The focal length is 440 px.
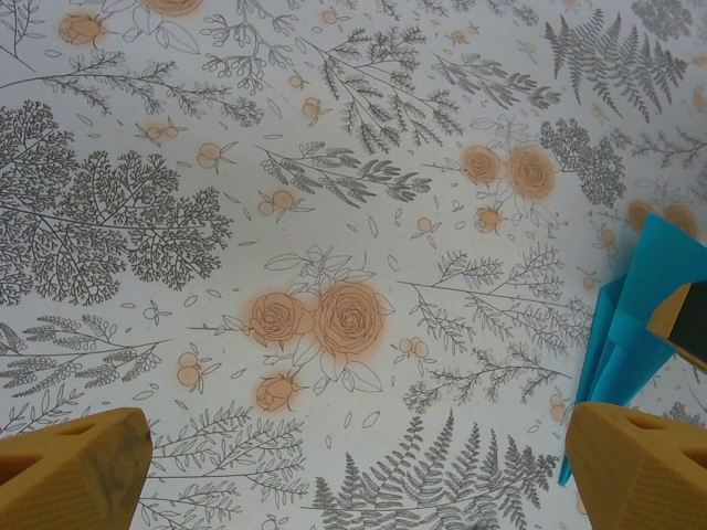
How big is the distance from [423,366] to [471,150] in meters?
0.15

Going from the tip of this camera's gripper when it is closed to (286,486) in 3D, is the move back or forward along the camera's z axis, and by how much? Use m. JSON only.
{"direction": "forward", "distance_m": 0.130}

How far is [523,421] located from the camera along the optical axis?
27.2cm

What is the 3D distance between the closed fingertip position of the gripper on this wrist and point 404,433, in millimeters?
168

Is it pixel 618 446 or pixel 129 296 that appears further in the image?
pixel 129 296

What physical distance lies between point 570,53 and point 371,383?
11.99 inches

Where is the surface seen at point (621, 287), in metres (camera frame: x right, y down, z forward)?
(0.197, 0.016, 0.311)

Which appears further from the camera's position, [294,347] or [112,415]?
[294,347]

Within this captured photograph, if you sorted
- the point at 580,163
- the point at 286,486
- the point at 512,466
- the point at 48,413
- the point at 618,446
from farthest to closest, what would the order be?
the point at 580,163 → the point at 512,466 → the point at 286,486 → the point at 48,413 → the point at 618,446

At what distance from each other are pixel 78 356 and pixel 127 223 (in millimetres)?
69

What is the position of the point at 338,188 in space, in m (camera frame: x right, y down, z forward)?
(-0.006, -0.046, 0.262)

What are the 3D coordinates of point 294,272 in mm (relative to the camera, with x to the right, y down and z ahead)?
(-30, 4, 245)

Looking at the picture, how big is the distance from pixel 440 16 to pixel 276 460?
0.31m

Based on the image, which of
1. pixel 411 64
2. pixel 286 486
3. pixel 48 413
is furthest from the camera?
pixel 411 64

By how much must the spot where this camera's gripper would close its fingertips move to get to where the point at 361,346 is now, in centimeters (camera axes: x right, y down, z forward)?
(0.6, 1.1, 15.5)

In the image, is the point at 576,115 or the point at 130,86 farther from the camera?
the point at 576,115

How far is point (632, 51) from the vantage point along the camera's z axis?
368 millimetres

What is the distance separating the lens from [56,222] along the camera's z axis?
21.3cm

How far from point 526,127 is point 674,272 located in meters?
0.15

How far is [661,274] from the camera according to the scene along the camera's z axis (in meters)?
0.30

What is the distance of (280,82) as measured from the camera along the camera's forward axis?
0.26 m

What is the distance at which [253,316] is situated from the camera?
0.766ft

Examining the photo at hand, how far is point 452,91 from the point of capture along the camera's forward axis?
0.989 feet

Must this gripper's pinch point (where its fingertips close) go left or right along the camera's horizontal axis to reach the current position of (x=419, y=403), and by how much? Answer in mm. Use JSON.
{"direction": "right", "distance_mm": 39}

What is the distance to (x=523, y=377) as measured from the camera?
0.911 feet

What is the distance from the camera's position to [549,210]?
1.014 ft

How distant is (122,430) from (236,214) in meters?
0.17
